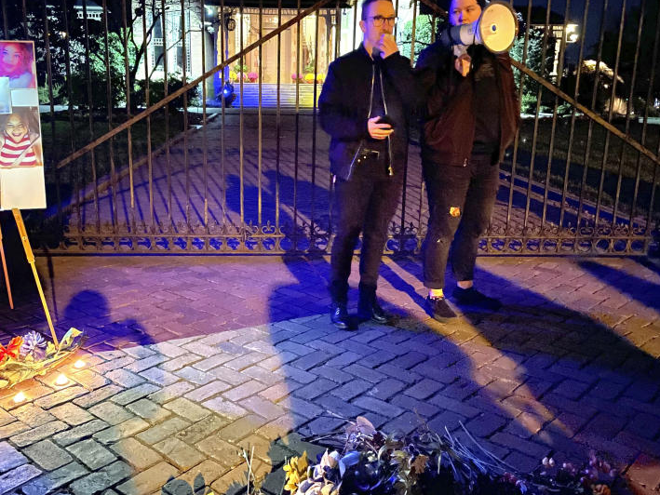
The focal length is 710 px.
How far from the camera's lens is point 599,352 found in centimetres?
450

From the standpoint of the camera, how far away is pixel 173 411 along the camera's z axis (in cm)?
352

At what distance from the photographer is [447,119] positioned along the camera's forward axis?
458cm

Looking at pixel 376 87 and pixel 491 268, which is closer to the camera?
pixel 376 87

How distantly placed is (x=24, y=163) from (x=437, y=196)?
2615 mm

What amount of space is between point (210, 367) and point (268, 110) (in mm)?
20535

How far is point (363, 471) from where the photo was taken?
260cm

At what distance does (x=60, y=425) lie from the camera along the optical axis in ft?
11.0

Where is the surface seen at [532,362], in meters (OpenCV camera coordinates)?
(1.21, 0.69, 4.31)

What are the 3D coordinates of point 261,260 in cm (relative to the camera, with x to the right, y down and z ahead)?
(-62, 11, 639)

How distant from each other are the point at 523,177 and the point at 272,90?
18463mm

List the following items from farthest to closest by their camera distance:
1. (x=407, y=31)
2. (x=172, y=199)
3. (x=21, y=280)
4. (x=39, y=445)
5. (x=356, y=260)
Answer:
(x=407, y=31) > (x=172, y=199) > (x=356, y=260) > (x=21, y=280) > (x=39, y=445)

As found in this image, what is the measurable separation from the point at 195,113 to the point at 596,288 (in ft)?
61.5

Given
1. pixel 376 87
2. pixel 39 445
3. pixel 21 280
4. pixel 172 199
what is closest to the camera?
pixel 39 445

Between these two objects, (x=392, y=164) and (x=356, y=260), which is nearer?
(x=392, y=164)

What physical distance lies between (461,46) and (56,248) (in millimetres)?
3961

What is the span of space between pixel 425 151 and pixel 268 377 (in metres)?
1.85

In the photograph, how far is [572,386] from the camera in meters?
3.99

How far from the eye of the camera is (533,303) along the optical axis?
211 inches

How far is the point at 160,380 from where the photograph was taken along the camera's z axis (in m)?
3.88

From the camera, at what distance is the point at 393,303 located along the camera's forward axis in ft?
17.4

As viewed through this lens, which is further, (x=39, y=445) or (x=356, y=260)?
(x=356, y=260)

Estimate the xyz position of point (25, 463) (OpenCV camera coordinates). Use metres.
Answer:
(-1.32, 0.94, 3.01)
